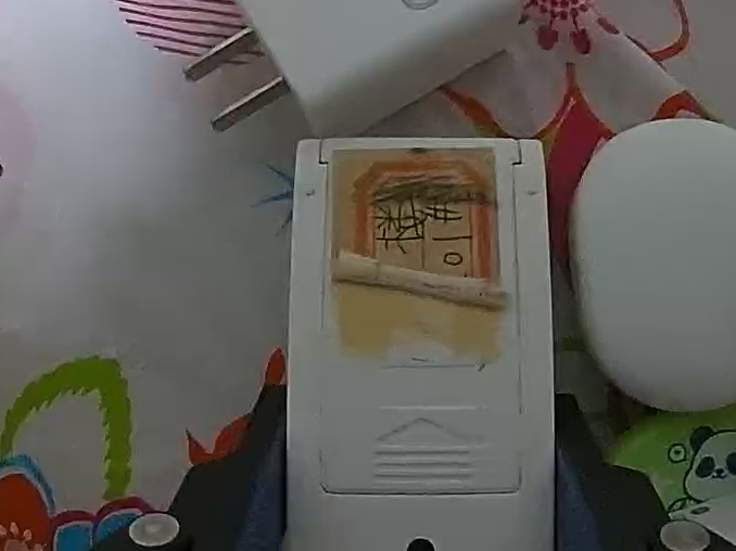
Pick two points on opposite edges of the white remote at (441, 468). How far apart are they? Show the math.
True size ≈ 4.3 cm
Endpoints: (288, 468), (553, 468)
Size in the image = 553 - 288 = 265 px
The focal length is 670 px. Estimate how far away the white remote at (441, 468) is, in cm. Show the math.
Distance from the camera = focal length * true size / size in the image = 670 * 4.3 / 265 = 10.9 cm
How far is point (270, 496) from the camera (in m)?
0.096
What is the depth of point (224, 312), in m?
0.128
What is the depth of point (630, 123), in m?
0.135
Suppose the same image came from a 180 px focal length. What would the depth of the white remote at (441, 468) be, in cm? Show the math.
Distance from the camera = focal length * true size / size in the image = 180 * 4.3 / 265 = 2.9 cm
